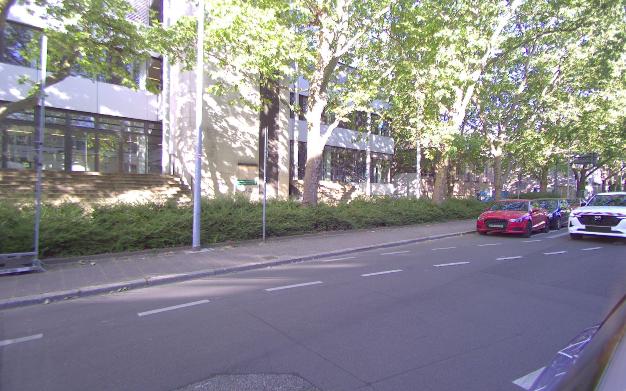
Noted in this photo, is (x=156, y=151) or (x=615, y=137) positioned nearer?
(x=156, y=151)

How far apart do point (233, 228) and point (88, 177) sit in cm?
873

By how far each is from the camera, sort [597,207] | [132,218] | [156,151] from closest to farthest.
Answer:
[132,218]
[597,207]
[156,151]

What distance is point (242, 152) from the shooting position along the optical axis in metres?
17.9

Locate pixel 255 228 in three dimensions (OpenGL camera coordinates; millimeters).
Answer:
(-1518, -1015, -9289)

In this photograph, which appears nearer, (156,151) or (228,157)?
(228,157)

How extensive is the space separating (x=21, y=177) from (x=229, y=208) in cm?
866

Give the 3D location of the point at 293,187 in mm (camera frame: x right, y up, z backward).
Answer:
(-970, 296, -21017)

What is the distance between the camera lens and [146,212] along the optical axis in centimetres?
834

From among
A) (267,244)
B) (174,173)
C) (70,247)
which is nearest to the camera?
(70,247)

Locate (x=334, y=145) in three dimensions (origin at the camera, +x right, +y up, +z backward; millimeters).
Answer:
(2309, 4077, -29560)

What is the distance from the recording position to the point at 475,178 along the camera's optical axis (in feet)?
175

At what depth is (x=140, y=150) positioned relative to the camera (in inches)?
784

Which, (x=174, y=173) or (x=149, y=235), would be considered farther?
(x=174, y=173)

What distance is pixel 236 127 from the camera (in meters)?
17.6

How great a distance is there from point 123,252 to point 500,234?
1282 centimetres

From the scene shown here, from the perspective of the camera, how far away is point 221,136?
17095 millimetres

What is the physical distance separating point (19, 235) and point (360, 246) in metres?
7.67

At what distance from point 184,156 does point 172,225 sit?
9.27 m

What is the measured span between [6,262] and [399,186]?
4309cm

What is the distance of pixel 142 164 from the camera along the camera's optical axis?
19.9 m

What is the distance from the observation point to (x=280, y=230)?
9.83m

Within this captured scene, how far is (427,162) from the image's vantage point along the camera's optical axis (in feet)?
152
